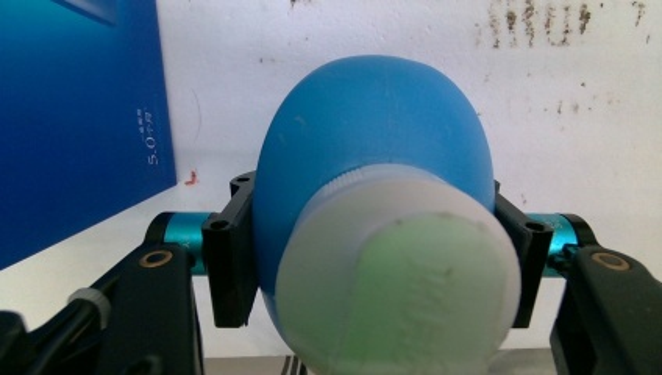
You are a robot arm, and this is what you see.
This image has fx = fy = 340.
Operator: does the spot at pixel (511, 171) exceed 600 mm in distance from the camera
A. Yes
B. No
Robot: B.
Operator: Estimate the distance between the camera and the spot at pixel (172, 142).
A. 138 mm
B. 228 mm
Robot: B.
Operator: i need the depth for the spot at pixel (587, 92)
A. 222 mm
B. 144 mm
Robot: A.
